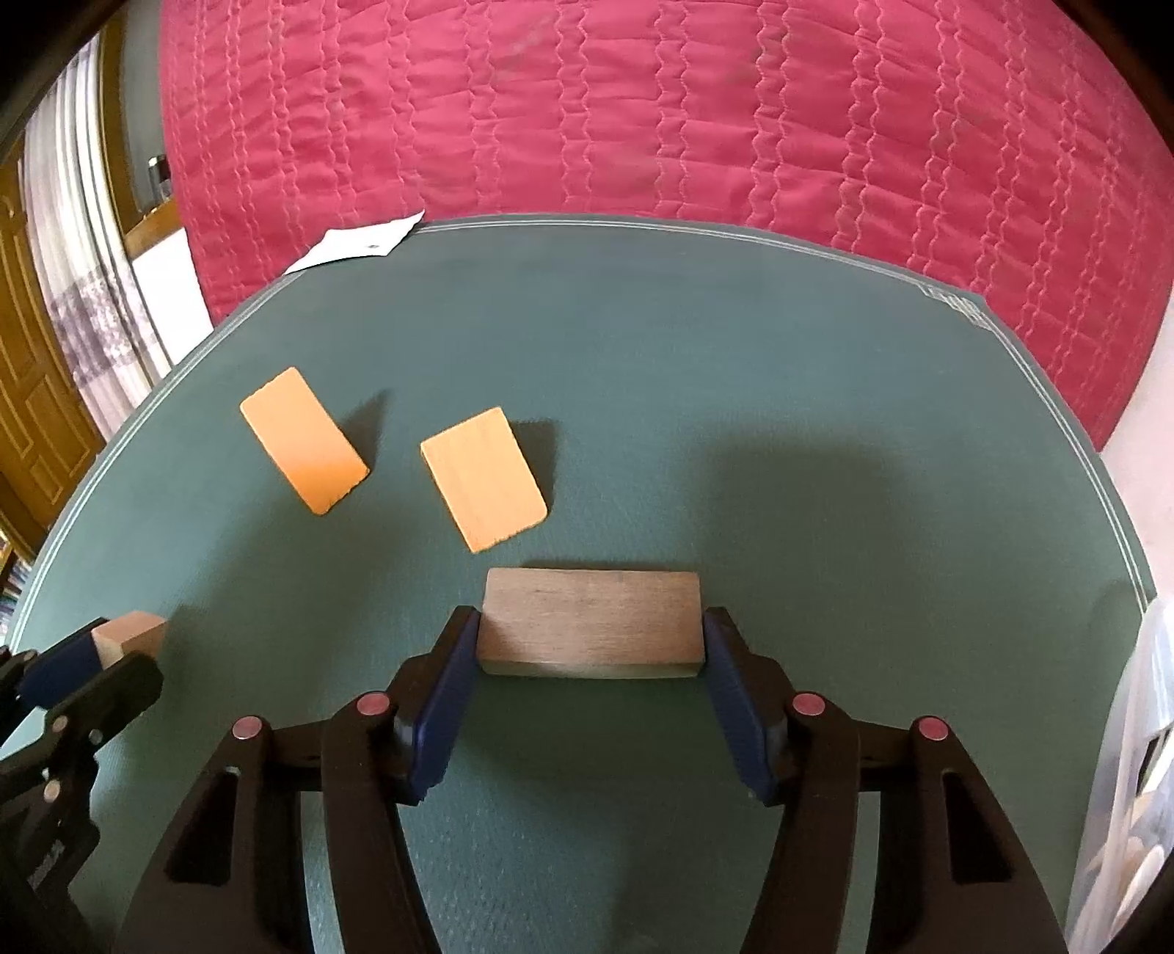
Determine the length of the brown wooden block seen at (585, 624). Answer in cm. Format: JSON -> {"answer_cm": 5.8}
